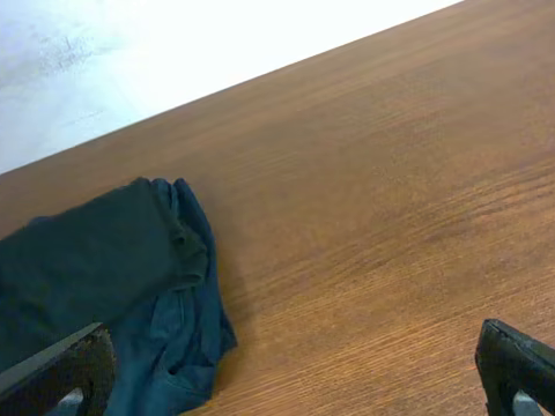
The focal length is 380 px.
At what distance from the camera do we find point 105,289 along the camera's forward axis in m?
0.30

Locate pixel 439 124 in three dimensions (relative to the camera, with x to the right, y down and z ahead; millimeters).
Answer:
(182, -94, 409)

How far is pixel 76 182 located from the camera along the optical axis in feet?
1.77

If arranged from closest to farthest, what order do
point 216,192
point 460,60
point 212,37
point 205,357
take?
point 205,357 → point 216,192 → point 460,60 → point 212,37

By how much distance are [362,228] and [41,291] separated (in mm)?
273

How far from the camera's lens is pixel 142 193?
14.35 inches

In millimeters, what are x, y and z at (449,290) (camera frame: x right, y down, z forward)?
(130, 62, 276)

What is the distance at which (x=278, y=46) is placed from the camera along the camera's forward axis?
596mm

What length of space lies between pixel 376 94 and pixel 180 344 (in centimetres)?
38.3

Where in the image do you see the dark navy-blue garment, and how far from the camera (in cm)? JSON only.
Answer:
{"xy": [79, 288], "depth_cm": 30.4}

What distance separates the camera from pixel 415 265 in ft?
0.98

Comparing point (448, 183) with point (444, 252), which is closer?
point (444, 252)

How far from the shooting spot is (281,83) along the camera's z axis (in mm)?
575

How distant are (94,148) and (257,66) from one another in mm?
287

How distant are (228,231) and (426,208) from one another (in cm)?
19.3

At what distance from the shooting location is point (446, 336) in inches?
9.99

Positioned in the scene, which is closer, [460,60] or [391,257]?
[391,257]

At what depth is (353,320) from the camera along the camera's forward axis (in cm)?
28.2
